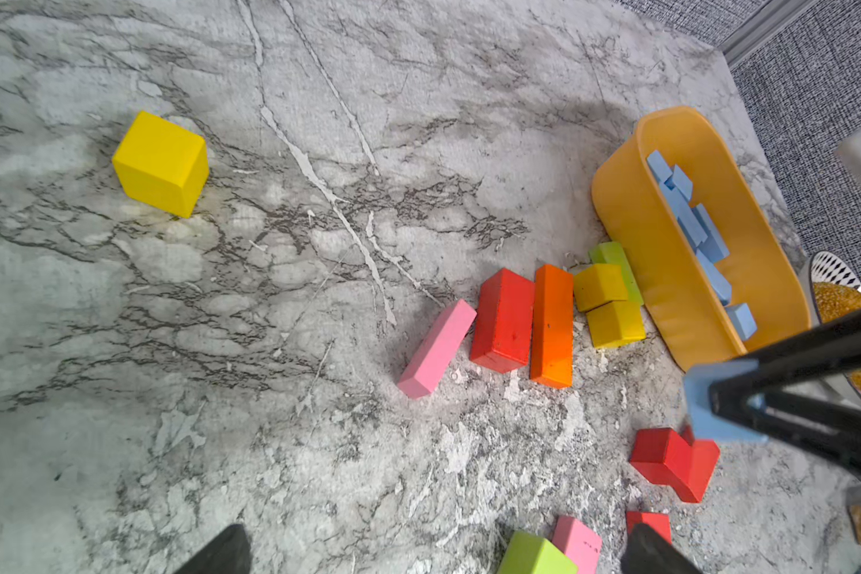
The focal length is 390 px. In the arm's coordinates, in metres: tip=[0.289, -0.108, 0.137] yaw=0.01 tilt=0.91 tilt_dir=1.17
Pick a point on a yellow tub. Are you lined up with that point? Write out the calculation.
Yellow tub: at (632, 207)
Going straight down, the gripper lands at: (322, 503)
Offset right in the picture ≈ 0.231 m
Offset up in the picture ≈ 0.212 m
Picture right, in the arm's axes = (cos(yaw), sin(yaw)) = (cos(0.01), sin(0.01)) = (1.000, 0.010)
Picture up, in the arm's axes = (-sin(yaw), cos(yaw)) = (-0.010, 1.000)
Move = offset right × picture right + offset up × picture up = 0.231 × (1.000, 0.010) + 0.212 × (-0.010, 1.000) = (0.229, 0.214) m
Goal = tip + move = (0.289, -0.108) + (0.229, 0.214) = (0.518, 0.106) m
Distance to move = √(0.229² + 0.214²) = 0.313 m
Lined up (within 0.02 m)? 0.313 ≥ 0.02, so no
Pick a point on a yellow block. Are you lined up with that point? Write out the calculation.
Yellow block: at (616, 327)
Going straight down, the gripper lands at: (322, 503)
Offset right in the picture ≈ 0.207 m
Offset up in the picture ≈ 0.112 m
Picture right, in the arm's axes = (cos(yaw), sin(yaw)) = (cos(0.01), sin(0.01)) = (1.000, 0.010)
Picture up, in the arm's axes = (-sin(yaw), cos(yaw)) = (-0.010, 1.000)
Move = offset right × picture right + offset up × picture up = 0.207 × (1.000, 0.010) + 0.112 × (-0.010, 1.000) = (0.206, 0.114) m
Goal = tip + move = (0.289, -0.108) + (0.206, 0.114) = (0.495, 0.006) m
Distance to move = √(0.206² + 0.114²) = 0.235 m
Lined up (within 0.02 m)? 0.235 ≥ 0.02, so no
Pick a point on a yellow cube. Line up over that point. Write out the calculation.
Yellow cube: at (159, 159)
Going straight down, the gripper lands at: (322, 503)
Offset right in the picture ≈ -0.096 m
Offset up in the picture ≈ 0.144 m
Picture right, in the arm's axes = (cos(yaw), sin(yaw)) = (cos(0.01), sin(0.01)) = (1.000, 0.010)
Picture up, in the arm's axes = (-sin(yaw), cos(yaw)) = (-0.010, 1.000)
Move = offset right × picture right + offset up × picture up = -0.096 × (1.000, 0.010) + 0.144 × (-0.010, 1.000) = (-0.097, 0.143) m
Goal = tip + move = (0.289, -0.108) + (-0.097, 0.143) = (0.192, 0.035) m
Distance to move = √((-0.097)² + 0.143²) = 0.173 m
Lined up to begin with (within 0.02 m)? 0.173 ≥ 0.02, so no
